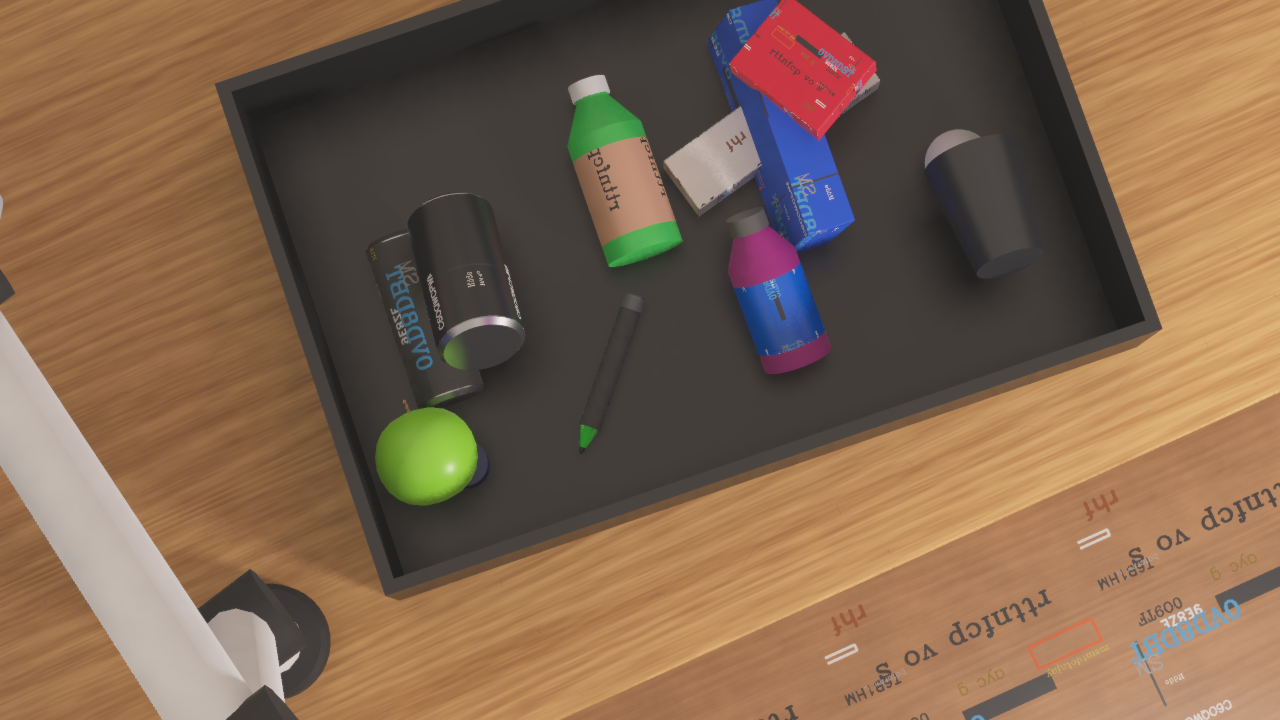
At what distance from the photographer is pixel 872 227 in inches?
90.65

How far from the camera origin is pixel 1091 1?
7.623 ft

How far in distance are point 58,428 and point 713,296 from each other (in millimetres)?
656

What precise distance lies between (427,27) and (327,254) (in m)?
0.208

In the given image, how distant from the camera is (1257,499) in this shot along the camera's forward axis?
2.901 m

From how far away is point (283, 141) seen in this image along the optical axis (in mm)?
2313

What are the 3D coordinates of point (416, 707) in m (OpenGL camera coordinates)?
(-0.171, -0.265, -2.268)

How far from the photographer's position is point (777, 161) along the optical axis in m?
2.231

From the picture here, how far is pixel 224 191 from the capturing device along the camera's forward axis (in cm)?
231.2

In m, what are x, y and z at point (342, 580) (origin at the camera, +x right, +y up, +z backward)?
(-0.228, -0.169, -2.279)

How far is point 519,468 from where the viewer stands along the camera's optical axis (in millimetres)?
2284

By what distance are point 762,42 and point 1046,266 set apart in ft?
0.950

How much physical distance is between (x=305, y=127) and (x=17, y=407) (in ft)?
1.879

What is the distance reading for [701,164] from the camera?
2274mm
